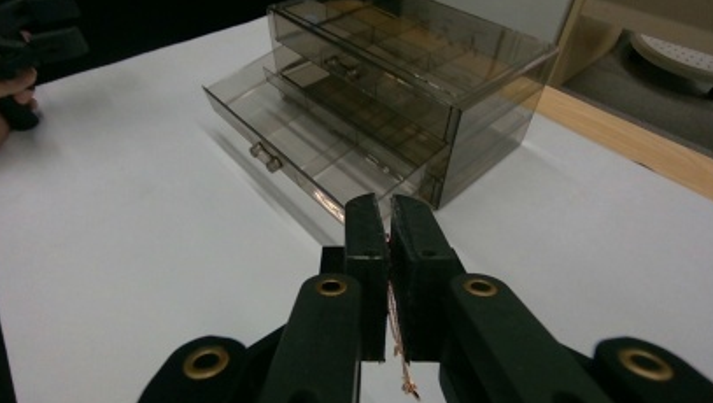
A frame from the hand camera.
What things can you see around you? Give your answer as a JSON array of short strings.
["transparent drawer organizer", "thin copper-colored chain", "black gripper fingers", "white tabletop", "wooden edge", "part of a hand"]
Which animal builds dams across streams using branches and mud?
The beaver
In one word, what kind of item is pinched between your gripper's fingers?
Chain
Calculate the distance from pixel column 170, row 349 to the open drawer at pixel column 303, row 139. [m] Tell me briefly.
Estimated: 0.226 m.
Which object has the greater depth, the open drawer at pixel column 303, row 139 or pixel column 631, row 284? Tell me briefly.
I think the open drawer at pixel column 303, row 139.
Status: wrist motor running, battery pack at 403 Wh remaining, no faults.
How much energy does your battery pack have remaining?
My battery pack has 403 Wh remaining.
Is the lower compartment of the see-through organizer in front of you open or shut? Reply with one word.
Open
